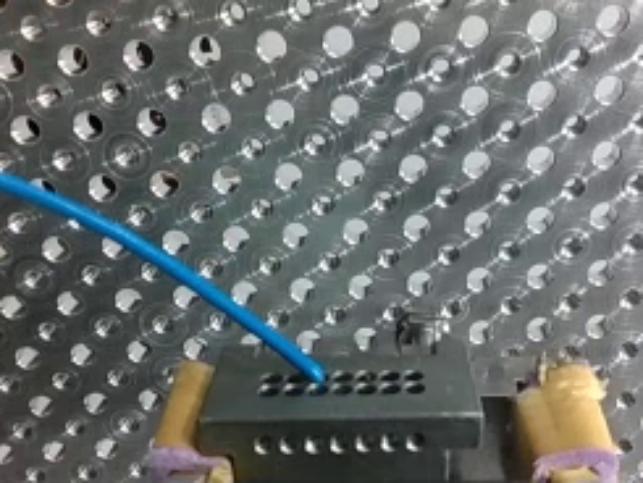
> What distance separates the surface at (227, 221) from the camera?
263 mm
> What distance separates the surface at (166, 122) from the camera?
252 mm
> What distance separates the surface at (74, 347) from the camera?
285 mm
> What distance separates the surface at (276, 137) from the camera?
251 mm
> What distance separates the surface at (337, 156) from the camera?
252 mm
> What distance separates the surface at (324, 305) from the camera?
271 mm
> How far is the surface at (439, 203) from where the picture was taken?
255 mm
